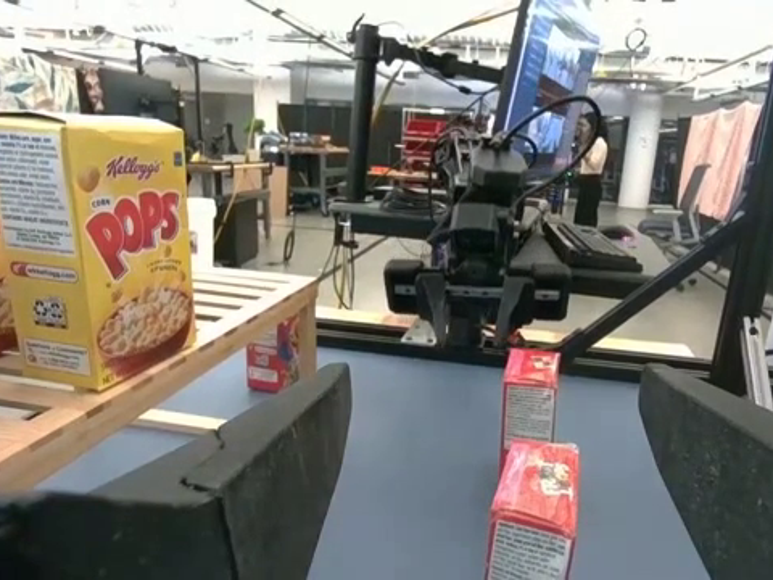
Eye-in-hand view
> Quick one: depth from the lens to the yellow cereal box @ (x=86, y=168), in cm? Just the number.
22.2
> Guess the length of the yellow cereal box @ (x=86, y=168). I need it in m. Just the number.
0.122
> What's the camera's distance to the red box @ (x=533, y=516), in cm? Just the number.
25.4
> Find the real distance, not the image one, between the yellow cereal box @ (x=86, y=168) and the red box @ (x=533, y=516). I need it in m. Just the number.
0.258
